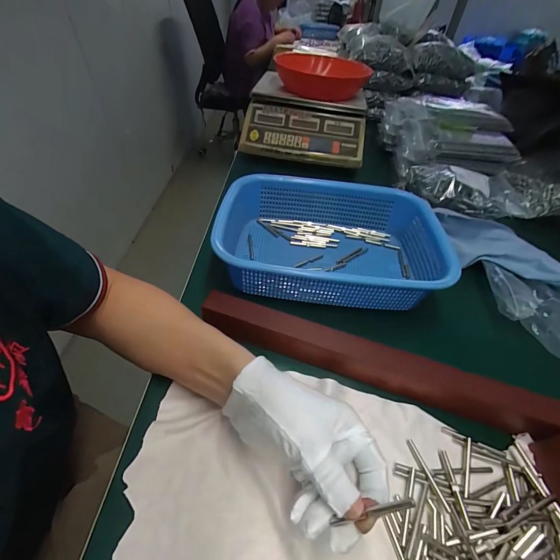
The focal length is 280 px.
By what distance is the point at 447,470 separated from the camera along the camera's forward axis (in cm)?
24.1

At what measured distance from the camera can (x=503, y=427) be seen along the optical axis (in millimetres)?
268

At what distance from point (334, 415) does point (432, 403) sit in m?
0.140

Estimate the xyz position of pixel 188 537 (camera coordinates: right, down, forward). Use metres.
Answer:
(-0.065, 0.184, 0.203)

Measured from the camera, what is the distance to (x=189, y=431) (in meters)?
0.246

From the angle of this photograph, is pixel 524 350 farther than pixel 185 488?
Yes

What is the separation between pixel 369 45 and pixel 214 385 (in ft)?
3.025

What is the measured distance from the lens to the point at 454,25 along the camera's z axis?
1151 mm

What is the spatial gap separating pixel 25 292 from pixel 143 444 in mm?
149

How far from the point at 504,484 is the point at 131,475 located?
307 mm

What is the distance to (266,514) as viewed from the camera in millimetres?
215

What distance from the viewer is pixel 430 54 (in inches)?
28.60

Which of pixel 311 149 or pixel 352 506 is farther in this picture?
pixel 311 149

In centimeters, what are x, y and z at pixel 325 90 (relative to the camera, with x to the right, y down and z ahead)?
(9.0, -37.7, 56.7)

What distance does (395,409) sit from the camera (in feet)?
0.905

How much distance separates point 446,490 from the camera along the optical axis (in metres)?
0.231

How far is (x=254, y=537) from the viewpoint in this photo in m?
0.206

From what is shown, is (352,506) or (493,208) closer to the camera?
(352,506)

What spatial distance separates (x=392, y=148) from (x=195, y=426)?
2.235ft

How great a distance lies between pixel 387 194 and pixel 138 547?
470 millimetres

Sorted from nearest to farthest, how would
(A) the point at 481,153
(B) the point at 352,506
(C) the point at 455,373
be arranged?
(B) the point at 352,506 < (C) the point at 455,373 < (A) the point at 481,153

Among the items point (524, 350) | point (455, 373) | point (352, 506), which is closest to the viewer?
point (352, 506)

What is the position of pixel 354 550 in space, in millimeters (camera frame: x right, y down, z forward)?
(54, 197, 207)
